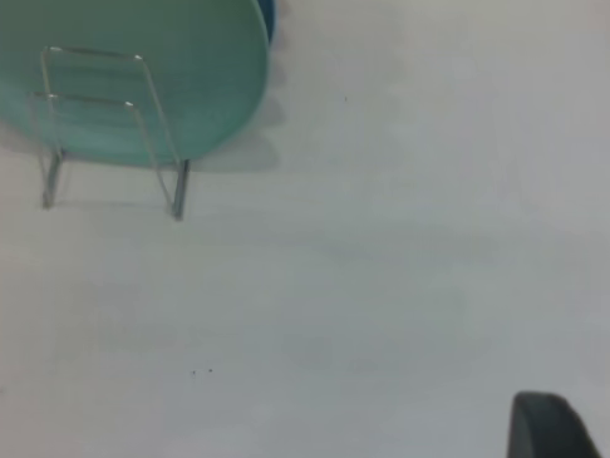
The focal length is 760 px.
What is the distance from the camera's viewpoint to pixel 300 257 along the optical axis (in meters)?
0.497

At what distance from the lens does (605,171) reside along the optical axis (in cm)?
55.3

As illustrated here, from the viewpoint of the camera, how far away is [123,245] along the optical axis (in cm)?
49.4

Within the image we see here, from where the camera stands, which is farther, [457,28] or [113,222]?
[457,28]

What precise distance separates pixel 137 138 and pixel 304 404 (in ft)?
0.672

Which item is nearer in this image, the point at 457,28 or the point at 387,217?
the point at 387,217

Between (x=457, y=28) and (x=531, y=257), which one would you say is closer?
(x=531, y=257)

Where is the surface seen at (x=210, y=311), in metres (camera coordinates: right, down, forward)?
(-0.059, 0.051, 0.471)

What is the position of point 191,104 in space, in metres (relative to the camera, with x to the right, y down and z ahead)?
(-0.070, -0.077, 0.477)

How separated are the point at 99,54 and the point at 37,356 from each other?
17.9 cm

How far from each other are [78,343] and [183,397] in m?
0.072

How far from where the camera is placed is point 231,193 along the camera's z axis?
0.522 m

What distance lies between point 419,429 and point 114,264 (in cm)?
21.5

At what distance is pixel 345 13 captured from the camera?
62.9cm

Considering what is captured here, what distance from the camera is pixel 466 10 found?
64.0 centimetres

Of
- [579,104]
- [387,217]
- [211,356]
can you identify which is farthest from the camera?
[579,104]

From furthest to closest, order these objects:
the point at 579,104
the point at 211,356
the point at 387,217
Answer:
the point at 579,104 → the point at 387,217 → the point at 211,356

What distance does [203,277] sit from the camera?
19.08 inches

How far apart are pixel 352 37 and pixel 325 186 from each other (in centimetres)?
15.0

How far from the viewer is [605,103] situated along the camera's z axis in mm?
590

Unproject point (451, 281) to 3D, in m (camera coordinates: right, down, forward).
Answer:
(0.095, 0.034, 0.494)

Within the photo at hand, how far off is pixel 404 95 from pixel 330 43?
3.01 inches

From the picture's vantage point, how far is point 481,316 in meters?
0.481
